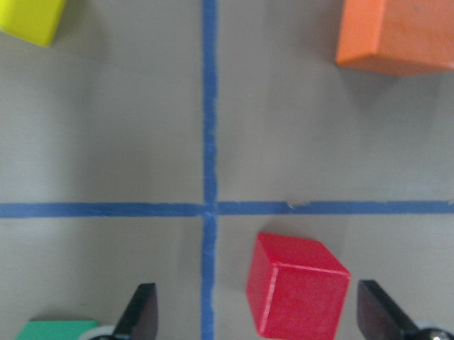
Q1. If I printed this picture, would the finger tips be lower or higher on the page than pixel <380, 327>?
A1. The finger tips are higher in the picture.

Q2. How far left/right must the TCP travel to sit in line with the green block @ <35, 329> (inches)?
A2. For the fingers to line up with the green block @ <35, 329>, the hand should shift 5.6 in left.

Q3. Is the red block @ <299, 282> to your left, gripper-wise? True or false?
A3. false

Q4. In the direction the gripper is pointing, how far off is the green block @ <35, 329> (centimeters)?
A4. The forward distance from the fingertips along the gripper's axis to the green block @ <35, 329> is 5.3 cm.

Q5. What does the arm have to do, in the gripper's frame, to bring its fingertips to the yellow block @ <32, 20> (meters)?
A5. The TCP reaches the yellow block @ <32, 20> after a tool-frame translation of 0.114 m left, 0.133 m up and 0.022 m forward.

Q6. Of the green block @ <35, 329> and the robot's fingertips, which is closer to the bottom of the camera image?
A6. The green block @ <35, 329> is closer to the bottom edge than the robot's fingertips.

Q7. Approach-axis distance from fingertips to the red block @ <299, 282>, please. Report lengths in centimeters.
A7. Moving straight along its axis, the tool tip reaches the level of the red block @ <299, 282> after 3.2 cm.

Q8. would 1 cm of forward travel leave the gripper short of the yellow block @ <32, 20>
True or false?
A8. true

